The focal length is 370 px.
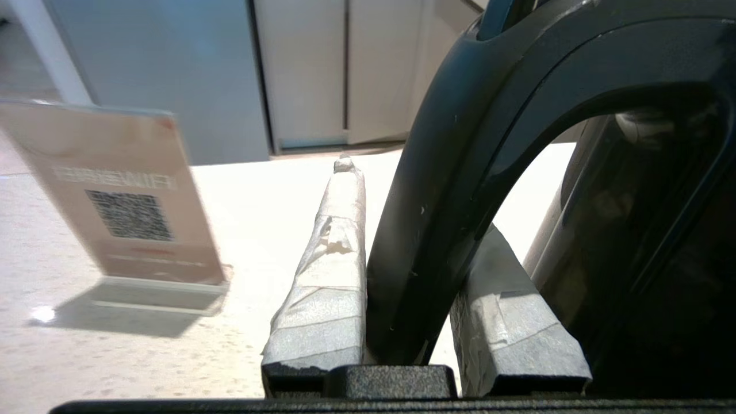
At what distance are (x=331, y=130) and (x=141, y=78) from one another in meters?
0.781

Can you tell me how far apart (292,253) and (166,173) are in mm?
135

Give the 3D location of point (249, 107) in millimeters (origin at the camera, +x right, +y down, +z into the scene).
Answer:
(-493, -408, 1529)

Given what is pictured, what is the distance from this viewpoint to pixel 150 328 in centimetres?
26.8

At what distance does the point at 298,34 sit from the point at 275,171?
48.37 inches

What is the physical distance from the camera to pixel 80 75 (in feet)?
4.391

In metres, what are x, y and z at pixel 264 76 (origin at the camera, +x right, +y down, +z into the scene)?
(-0.434, -0.535, 1.528)

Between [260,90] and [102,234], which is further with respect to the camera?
[260,90]

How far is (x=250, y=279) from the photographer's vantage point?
30.4 centimetres

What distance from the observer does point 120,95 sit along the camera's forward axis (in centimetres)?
139.9

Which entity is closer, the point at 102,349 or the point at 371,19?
the point at 102,349

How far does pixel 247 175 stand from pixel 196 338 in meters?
0.192

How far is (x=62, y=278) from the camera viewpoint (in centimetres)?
29.4

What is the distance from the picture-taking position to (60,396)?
0.230 metres

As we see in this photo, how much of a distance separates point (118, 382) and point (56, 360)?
4.9cm

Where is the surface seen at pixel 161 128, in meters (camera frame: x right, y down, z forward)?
(-0.113, -0.043, 0.201)

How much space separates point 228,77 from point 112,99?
1.425ft

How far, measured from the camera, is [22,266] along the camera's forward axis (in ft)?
0.984

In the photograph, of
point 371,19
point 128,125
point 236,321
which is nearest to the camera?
point 128,125

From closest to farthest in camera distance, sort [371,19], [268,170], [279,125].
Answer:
1. [268,170]
2. [371,19]
3. [279,125]

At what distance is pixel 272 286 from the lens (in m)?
0.302

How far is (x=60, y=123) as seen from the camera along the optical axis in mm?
202

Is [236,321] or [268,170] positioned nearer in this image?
[236,321]
